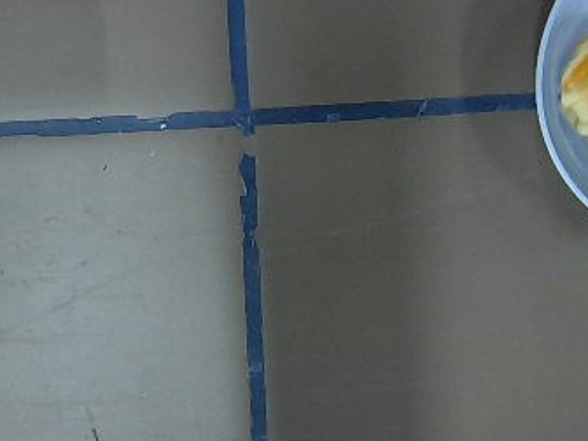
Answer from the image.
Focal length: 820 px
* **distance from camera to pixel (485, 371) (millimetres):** 533
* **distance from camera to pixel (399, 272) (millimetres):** 510
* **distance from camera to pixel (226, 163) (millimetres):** 481
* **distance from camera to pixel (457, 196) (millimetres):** 502
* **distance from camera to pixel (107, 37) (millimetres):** 455
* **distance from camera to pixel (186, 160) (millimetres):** 478
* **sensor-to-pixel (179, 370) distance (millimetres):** 512
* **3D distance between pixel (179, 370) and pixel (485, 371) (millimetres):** 192
